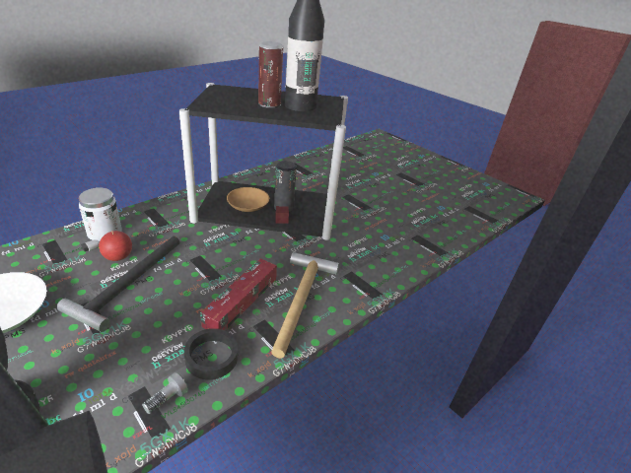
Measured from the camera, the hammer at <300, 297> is 866 millimeters away.
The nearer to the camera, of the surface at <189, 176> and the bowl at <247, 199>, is the surface at <189, 176>.
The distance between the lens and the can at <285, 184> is 1085 millimeters.
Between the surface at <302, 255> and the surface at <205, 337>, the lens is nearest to the surface at <205, 337>.
